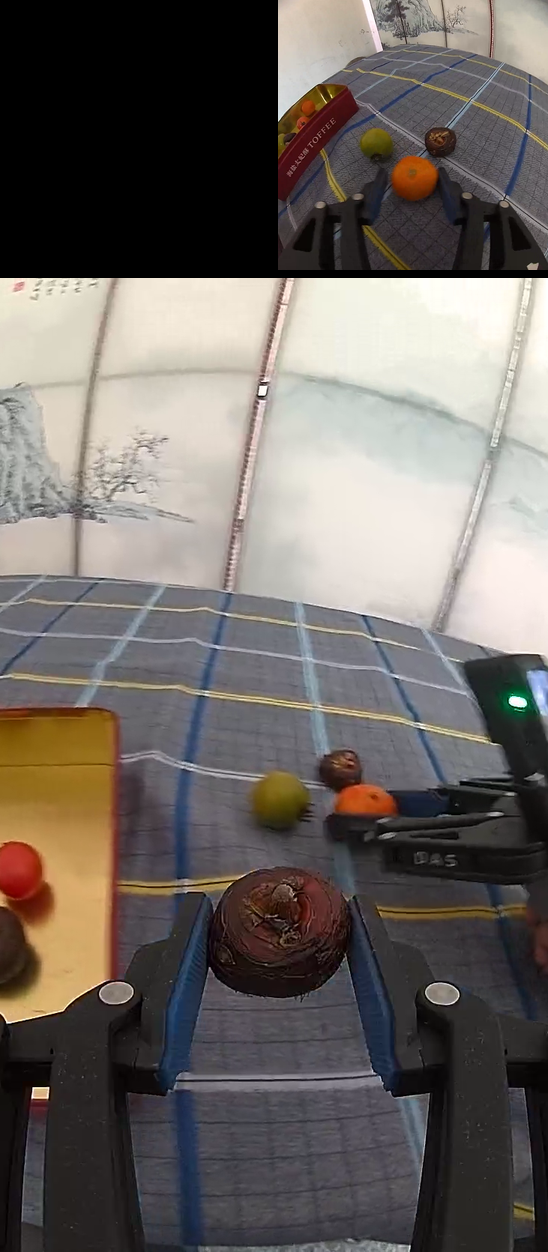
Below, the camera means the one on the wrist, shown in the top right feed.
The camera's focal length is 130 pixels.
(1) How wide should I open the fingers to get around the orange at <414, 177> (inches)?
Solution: 1.5
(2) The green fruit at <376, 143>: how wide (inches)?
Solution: 1.4
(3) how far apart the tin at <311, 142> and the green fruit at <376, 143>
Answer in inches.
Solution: 4.7
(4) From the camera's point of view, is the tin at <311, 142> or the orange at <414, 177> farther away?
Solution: tin
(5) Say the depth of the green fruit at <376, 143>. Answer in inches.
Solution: 5.0
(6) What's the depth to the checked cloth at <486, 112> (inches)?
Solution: 6.7
